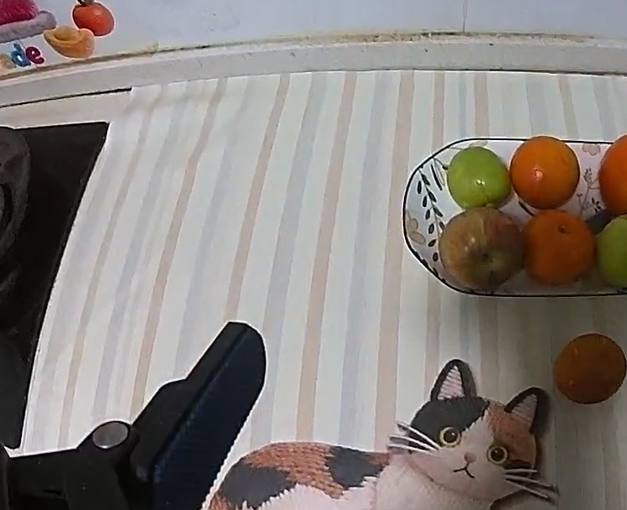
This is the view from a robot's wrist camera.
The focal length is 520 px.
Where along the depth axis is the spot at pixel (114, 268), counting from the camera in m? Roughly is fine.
Approx. 0.51 meters
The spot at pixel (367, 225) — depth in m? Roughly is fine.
Approx. 0.47 meters
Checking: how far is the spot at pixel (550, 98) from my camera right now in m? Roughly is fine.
Approx. 0.48 meters
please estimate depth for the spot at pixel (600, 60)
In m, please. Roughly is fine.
Approx. 0.47 meters
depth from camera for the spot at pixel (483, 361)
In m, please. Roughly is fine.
Approx. 0.39 meters
